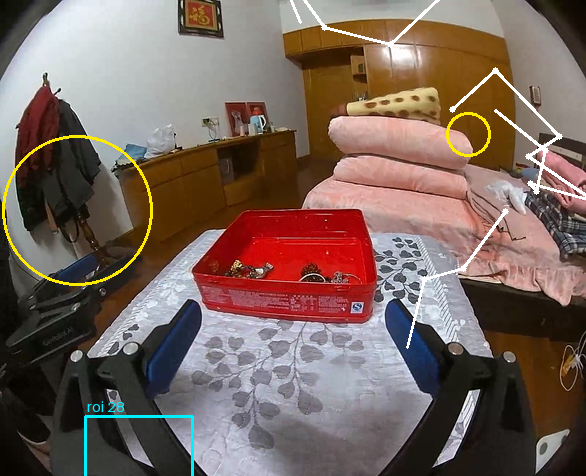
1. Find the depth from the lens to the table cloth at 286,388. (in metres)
0.20 m
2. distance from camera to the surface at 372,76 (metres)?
2.43 m
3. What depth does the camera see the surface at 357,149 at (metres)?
0.90 m
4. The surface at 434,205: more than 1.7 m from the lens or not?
no
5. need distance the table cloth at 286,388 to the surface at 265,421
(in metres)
0.04 m
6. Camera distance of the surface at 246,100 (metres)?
2.44 m
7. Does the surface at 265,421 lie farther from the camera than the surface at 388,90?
no
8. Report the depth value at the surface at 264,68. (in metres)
2.53 m
